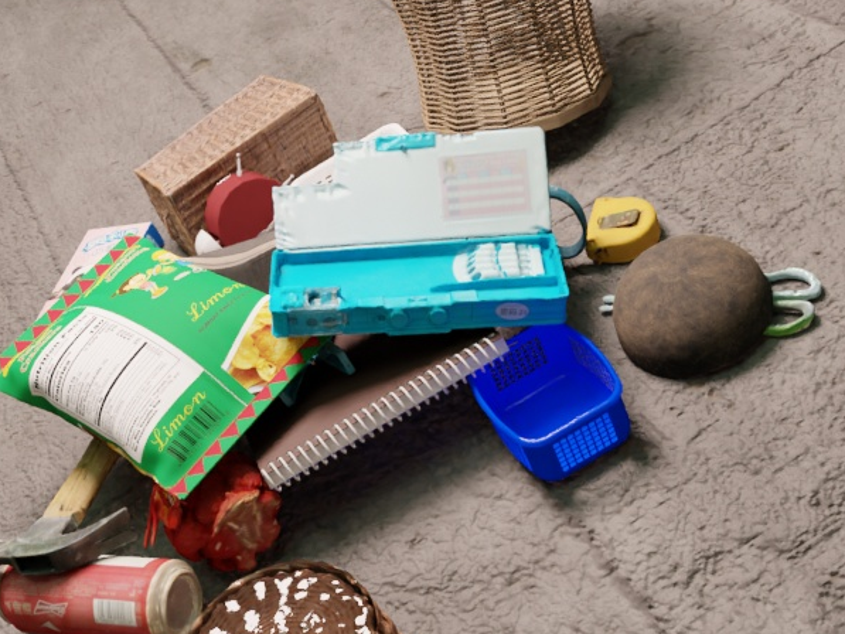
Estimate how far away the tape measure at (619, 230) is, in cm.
111.0
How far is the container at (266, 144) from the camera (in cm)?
133.9
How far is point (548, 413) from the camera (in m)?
0.955
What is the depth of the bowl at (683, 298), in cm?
99.7
